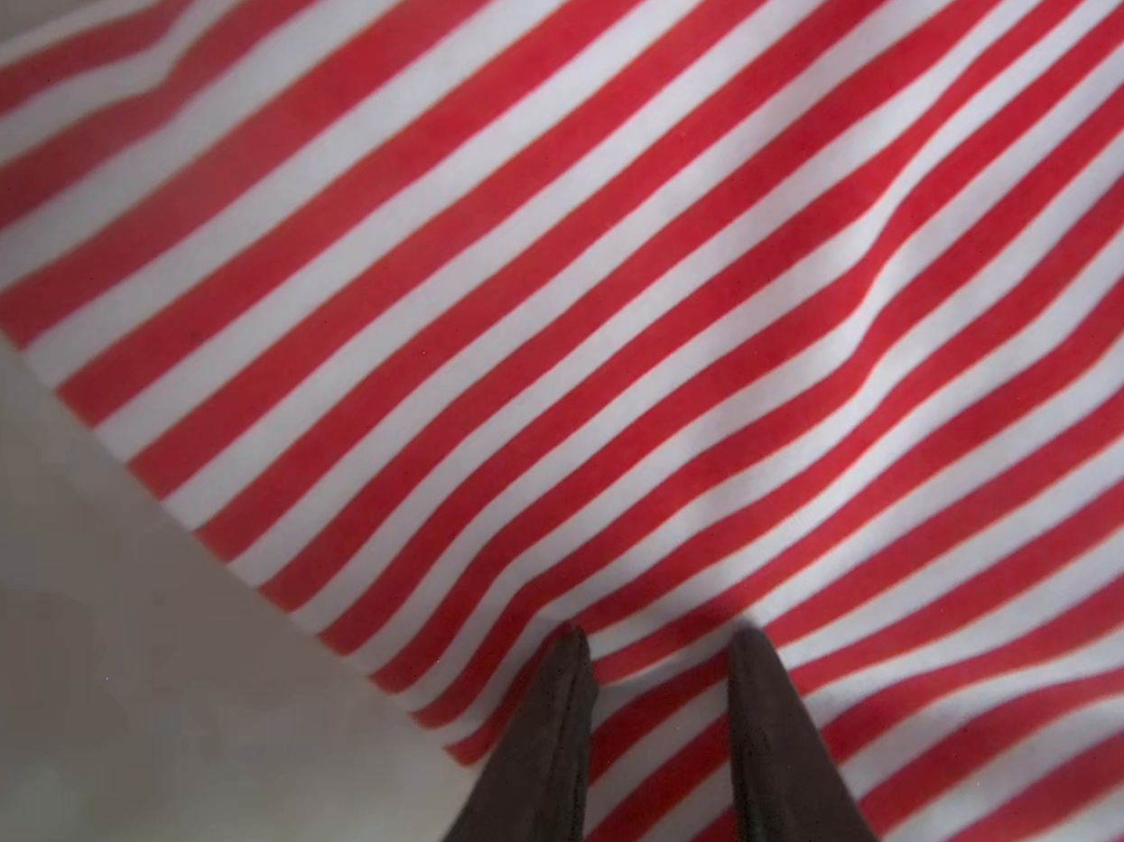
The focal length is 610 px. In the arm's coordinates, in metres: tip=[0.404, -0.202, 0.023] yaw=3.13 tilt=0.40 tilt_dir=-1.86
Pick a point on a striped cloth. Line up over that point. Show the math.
Striped cloth: pixel (832, 226)
Going straight down, the gripper lands at: (646, 680)
Error right in the image ≈ 0.026 m
Error up in the image ≈ 0.065 m
Image right, in the arm's axes = (cos(yaw), sin(yaw)) = (cos(3.13), sin(3.13)) = (-1.000, 0.012)
Image up, in the arm's axes = (-sin(yaw), cos(yaw)) = (-0.012, -1.000)
Move = error right * image right + error up * image up = 0.026 * (-1.000, 0.012) + 0.065 * (-0.012, -1.000) = (-0.027, -0.065) m
New position = tip + move = (0.404, -0.202) + (-0.027, -0.065) = (0.377, -0.267) m
Length of the move = sqrt((-0.027)^2 + (-0.065)^2) = 0.070 m
Lined up to begin with (within 0.02 m)? 0.070 >= 0.02, so no
